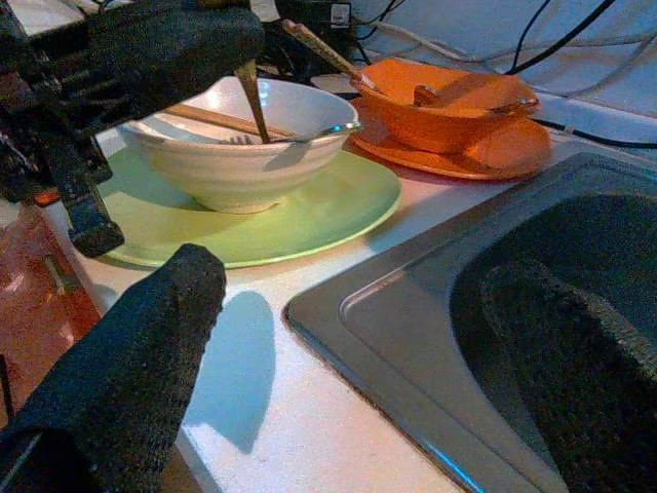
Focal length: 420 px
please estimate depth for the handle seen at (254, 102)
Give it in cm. 24.7 cm.
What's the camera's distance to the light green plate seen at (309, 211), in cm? 28.2 cm.
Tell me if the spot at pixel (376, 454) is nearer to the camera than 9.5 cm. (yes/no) No.
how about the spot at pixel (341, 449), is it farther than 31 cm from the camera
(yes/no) No.
